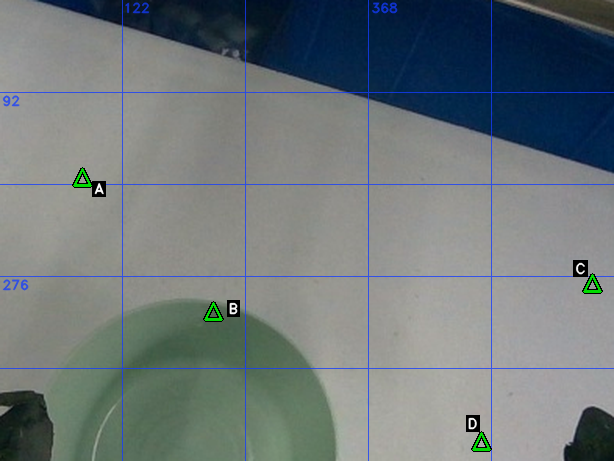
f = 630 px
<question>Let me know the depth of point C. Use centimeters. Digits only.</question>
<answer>36.6</answer>
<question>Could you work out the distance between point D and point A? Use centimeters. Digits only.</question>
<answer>24.6</answer>
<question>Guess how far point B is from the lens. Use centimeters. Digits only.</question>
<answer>26.8</answer>
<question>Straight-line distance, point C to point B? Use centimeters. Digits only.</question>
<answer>22.4</answer>
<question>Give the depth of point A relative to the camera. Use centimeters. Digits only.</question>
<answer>33.6</answer>
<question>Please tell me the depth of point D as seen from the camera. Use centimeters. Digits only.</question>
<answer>30.2</answer>
